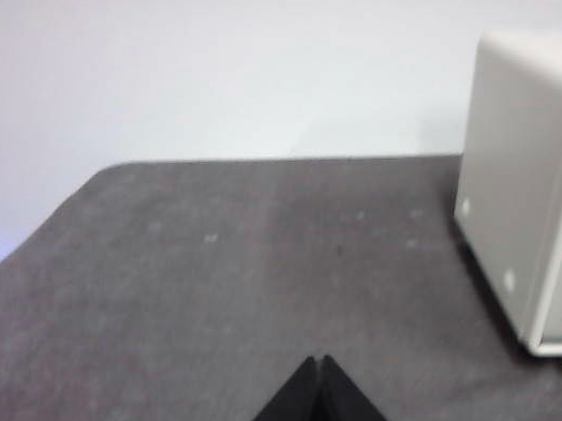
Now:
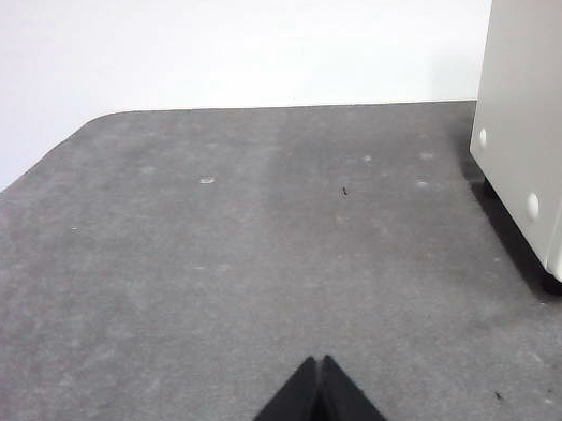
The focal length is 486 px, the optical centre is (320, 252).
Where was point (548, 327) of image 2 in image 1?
[524, 392]
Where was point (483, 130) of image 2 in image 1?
[466, 200]
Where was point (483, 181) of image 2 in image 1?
[467, 243]
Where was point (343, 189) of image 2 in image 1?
[338, 248]
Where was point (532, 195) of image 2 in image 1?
[508, 272]
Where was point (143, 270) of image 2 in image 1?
[153, 332]
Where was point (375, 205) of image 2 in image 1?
[368, 265]
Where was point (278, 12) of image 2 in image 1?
[278, 75]
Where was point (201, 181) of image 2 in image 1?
[205, 238]
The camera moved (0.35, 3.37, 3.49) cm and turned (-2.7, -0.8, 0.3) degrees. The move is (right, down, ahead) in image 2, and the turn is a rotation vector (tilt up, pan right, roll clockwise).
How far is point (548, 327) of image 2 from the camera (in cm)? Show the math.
In image 1: (524, 392)
Lens distortion: small
Corrected for the turn = (524, 392) rotated by (2.7, 0.8, -0.3) degrees = (530, 367)
Shift in y = 367 − 327 = 40 px
Pixels from centre = 367 − 252 = 115 px
Depth = (focal length × move down − pixels from centre × move ahead) / shift = (486 × 3.37 − 115 × 3.49) / 40 = (1637.82 − 401.35) / 40 = 1236.47 / 40 = 30.9 cm
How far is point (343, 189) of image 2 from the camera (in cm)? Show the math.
In image 1: (338, 248)
Lens distortion: small
Corrected for the turn = (338, 248) rotated by (2.7, 0.8, -0.3) degrees = (345, 225)
Shift in y = 225 − 189 = 36 px
Pixels from centre = 225 − 252 = -27 px
Depth = (focal length × move down − pixels from centre × move ahead) / shift = (486 × 3.37 − (-27) × 3.49) / 36 = (1637.82 − (-94.23)) / 36 = 1732.05 / 36 = 48.1 cm
